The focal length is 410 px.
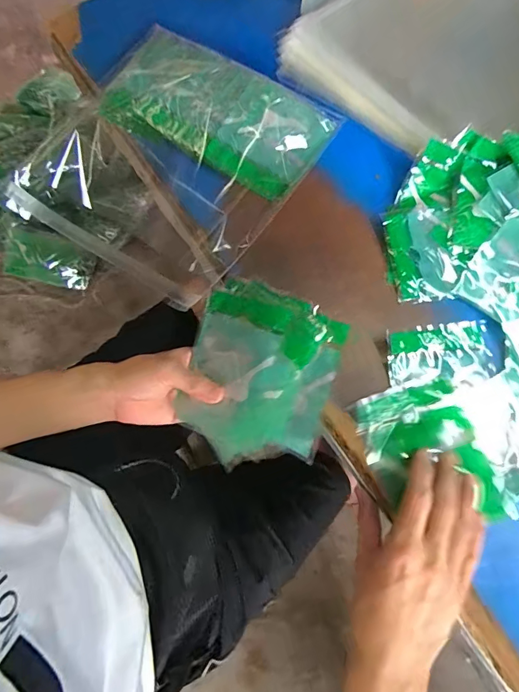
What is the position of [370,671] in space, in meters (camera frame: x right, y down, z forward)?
(0.080, 0.228, 0.338)

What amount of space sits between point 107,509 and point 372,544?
26.5 centimetres

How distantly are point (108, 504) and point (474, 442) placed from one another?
37.4 centimetres

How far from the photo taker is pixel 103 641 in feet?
1.29

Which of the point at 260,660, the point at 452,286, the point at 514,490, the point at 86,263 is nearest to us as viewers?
the point at 514,490

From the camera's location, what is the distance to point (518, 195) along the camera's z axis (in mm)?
426

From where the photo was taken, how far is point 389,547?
1.162ft

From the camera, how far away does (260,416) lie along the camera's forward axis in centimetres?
41.5

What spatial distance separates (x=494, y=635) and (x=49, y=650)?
1.140 ft

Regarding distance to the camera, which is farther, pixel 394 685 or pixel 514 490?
pixel 514 490

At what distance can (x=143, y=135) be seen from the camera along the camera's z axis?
48.5 centimetres

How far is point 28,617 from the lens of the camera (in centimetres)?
31.7

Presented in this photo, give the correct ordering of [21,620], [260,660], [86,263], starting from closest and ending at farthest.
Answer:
[21,620] < [260,660] < [86,263]

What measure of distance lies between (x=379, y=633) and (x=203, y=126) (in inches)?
20.41

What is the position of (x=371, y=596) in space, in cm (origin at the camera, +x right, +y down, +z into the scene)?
(8.7, 18.8, 35.4)

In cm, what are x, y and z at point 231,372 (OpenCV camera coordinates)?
(-2.7, 2.1, 41.4)

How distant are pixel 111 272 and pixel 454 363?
1089mm

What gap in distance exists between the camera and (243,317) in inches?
16.64

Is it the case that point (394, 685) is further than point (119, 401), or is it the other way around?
point (119, 401)

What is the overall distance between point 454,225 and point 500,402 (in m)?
0.19

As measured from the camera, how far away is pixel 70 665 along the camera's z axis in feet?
1.16

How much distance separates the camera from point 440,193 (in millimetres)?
469

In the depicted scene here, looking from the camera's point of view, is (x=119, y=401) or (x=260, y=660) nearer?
(x=119, y=401)
